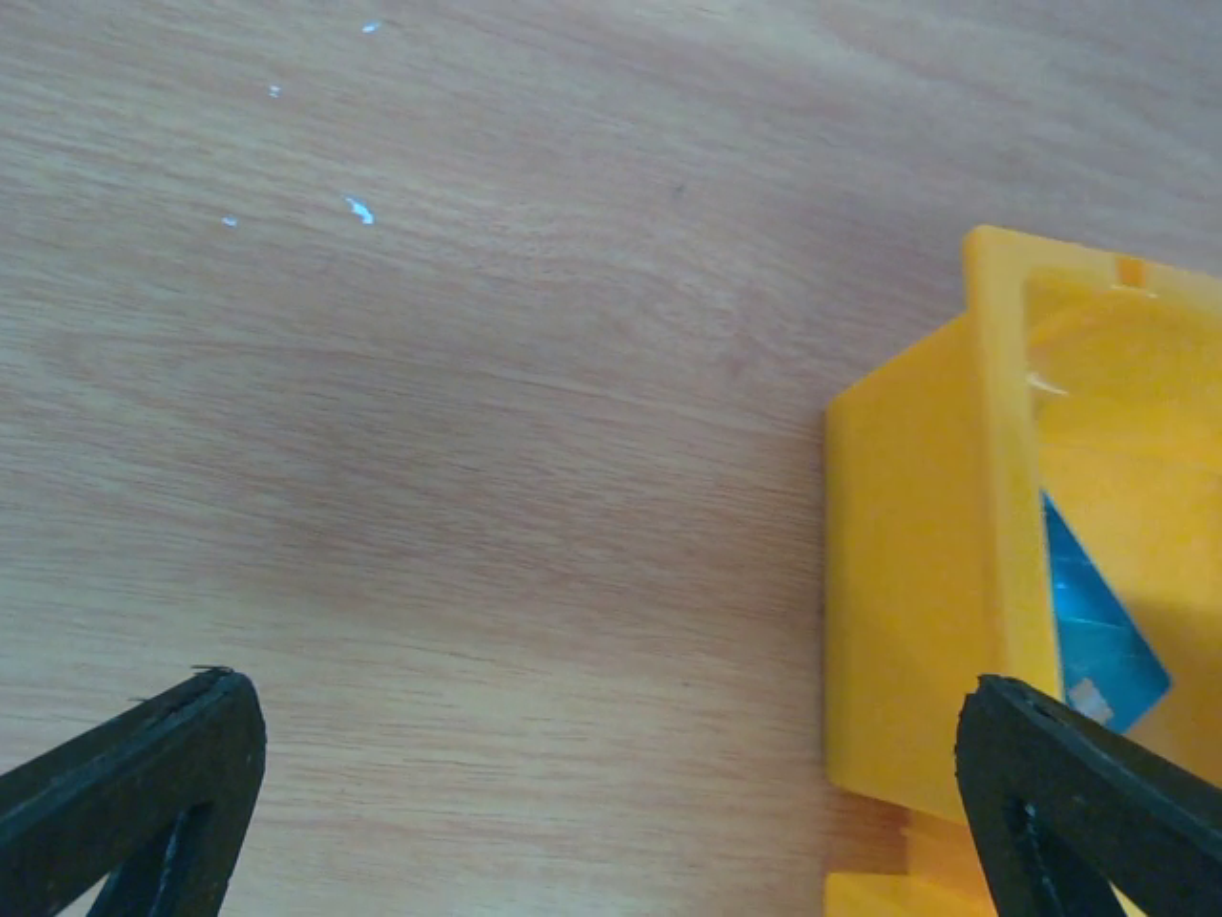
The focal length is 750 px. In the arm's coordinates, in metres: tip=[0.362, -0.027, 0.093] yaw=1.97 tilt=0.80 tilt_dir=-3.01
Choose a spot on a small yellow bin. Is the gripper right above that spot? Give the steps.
Small yellow bin: at (1072, 386)
Where the gripper would land: (516, 707)
Offset right in the picture ≈ 0.133 m
Offset up in the picture ≈ 0.078 m
Picture right, in the arm's axes = (cos(yaw), sin(yaw)) = (cos(1.97), sin(1.97)) = (-0.389, 0.921)
Picture up, in the arm's axes = (-sin(yaw), cos(yaw)) = (-0.921, -0.389)
Move = offset right * picture right + offset up * picture up = 0.133 * (-0.389, 0.921) + 0.078 * (-0.921, -0.389) = (-0.124, 0.092) m
Goal = tip + move = (0.362, -0.027) + (-0.124, 0.092) = (0.238, 0.065) m
Distance to move = sqrt((-0.124)^2 + 0.092^2) = 0.154 m
Lined up (within 0.02 m)? 0.154 >= 0.02, so no
